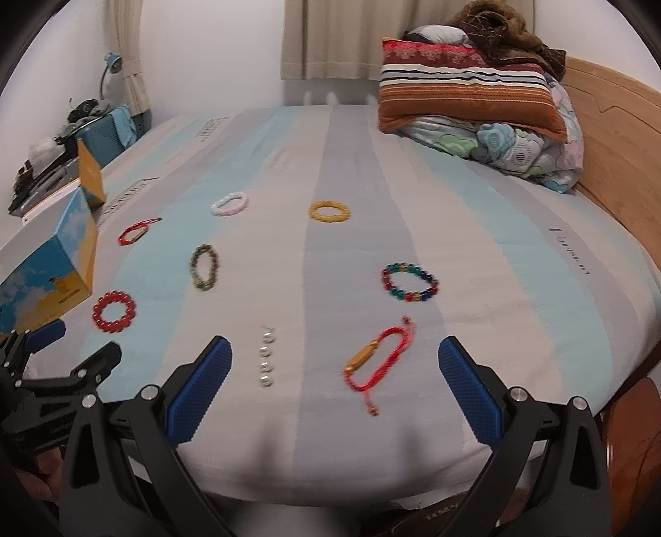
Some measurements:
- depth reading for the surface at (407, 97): 68.1 cm.
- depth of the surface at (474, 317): 25.9 cm.
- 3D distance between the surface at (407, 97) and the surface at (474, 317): 75.7 cm.
